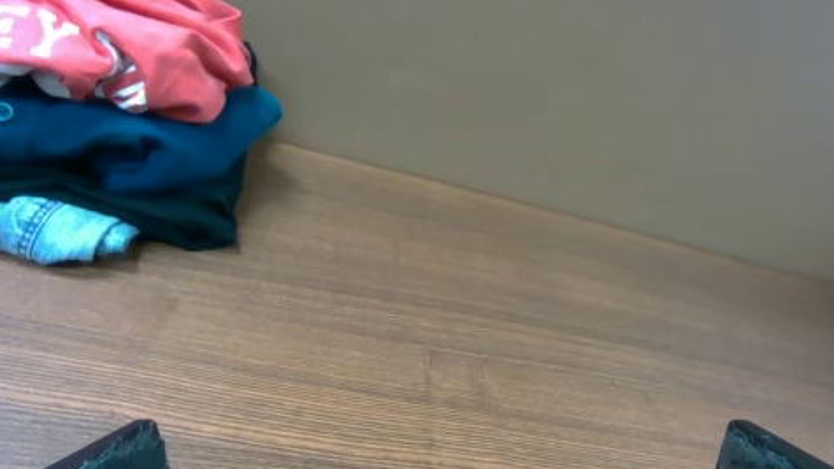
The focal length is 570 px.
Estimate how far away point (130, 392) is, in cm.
28.4
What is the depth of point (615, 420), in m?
0.382
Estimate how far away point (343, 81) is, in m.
0.564
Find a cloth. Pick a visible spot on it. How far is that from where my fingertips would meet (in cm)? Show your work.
Where the fingertips would meet: pixel (442, 448), depth ≈ 9.5 cm
Cloth: pixel (30, 227), depth ≈ 33.5 cm
Forward = object depth - fingertip depth = 33.5 - 9.5 = 24.0 cm
Right of the fingertips ≈ -24.7 cm
Down from the fingertips ≈ -4.5 cm
Distance = √(forward² + right² + down²) = √(24.0² + (-24.7)² + (-4.5)²) = 34.7 cm
